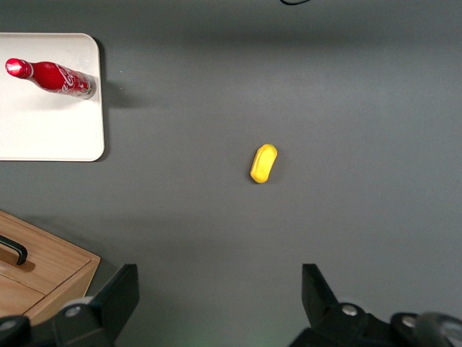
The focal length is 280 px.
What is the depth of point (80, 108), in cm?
60.1
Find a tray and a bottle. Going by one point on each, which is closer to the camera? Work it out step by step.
Tray: at (45, 126), depth ~ 60.8 cm
Bottle: at (53, 77), depth ~ 46.9 cm
Comparison: 46.9 < 60.8
Closer: bottle
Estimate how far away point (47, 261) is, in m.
0.56
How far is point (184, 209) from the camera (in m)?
0.63
